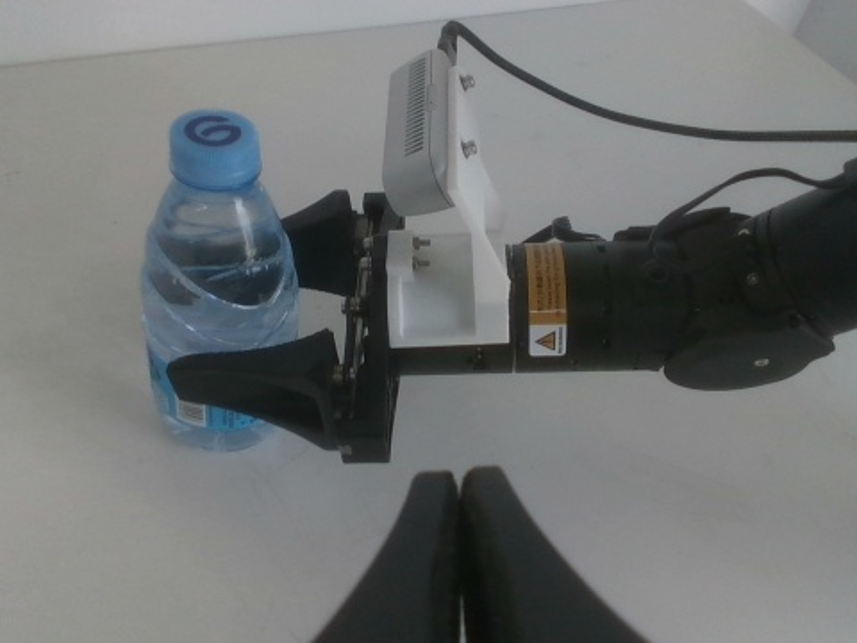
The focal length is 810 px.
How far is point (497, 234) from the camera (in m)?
0.317
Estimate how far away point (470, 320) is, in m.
0.298
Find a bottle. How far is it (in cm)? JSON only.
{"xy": [218, 270], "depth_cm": 30.6}
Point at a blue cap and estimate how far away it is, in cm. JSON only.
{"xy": [215, 140], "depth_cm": 27.1}
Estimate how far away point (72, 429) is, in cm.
37.7
